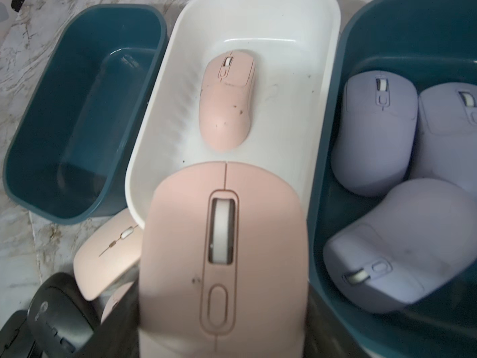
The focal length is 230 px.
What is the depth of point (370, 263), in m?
0.165
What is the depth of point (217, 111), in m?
0.232
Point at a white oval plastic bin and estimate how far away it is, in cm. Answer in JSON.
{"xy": [274, 18], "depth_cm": 24.0}
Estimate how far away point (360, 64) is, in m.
0.226
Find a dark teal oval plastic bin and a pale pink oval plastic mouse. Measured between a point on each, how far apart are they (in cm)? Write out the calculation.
Dark teal oval plastic bin: pixel (72, 143), depth ≈ 31.7 cm
Pale pink oval plastic mouse: pixel (229, 76), depth ≈ 23.7 cm
Gap in the image plane ≈ 22.6 cm
Depth gap = 31.7 - 23.7 = 8.0 cm
Straight-line distance = √(gap in the image plane² + depth gap²) = √(22.6² + 8.0²) = 24.0 cm
